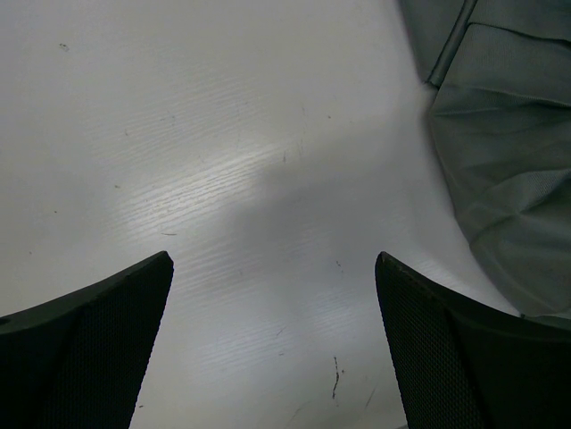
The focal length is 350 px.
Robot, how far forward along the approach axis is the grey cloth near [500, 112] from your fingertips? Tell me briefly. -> Roughly 5.9 inches.
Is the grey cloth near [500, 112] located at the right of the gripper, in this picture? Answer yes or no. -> yes
